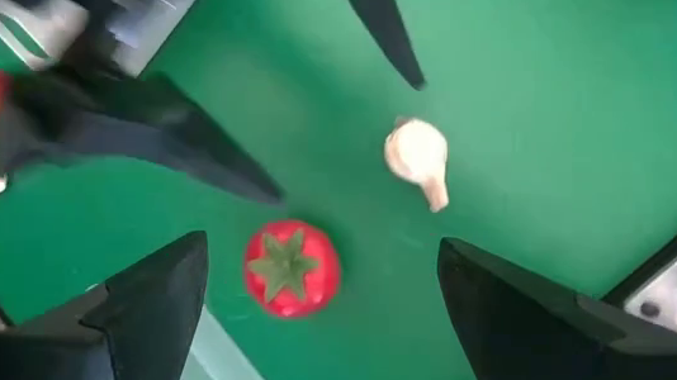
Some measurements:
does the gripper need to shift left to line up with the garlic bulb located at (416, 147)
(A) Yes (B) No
B
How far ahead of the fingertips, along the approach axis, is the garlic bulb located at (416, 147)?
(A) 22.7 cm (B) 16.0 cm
B
